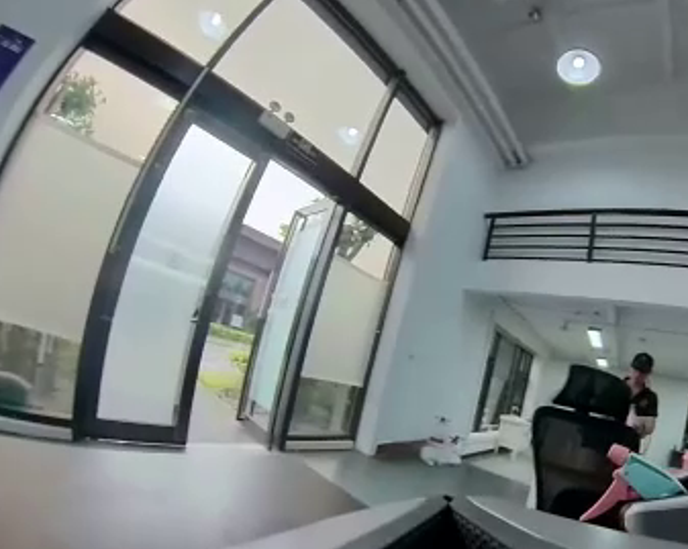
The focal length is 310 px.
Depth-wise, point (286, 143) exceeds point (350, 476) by 1.4 ft.
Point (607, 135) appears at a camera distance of 10.6 ft.
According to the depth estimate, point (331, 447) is 9.4 ft from the camera.
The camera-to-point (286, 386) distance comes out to 8.6 ft.
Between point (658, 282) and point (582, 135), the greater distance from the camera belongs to point (582, 135).
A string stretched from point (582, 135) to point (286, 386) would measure 16.1 ft.
